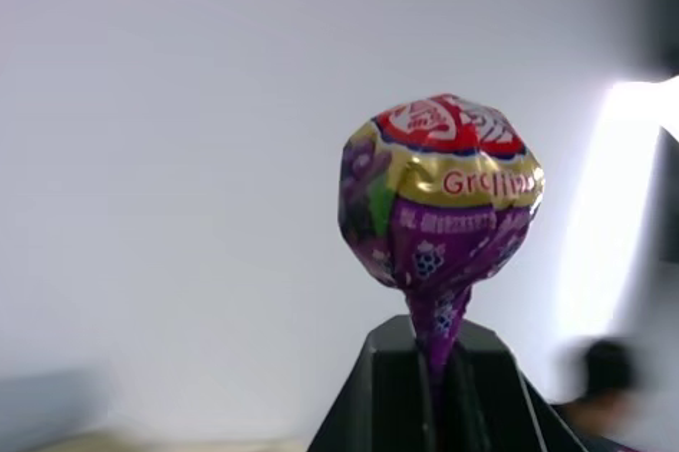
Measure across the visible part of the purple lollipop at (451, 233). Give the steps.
Actual span: about 2.7 cm
Endpoints: (373, 277), (542, 183)
Span in the image = sqrt((542 - 373)^2 + (277 - 183)^2) = 193 px
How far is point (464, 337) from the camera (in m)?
0.080
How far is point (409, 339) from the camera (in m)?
0.080
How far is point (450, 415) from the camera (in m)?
0.072
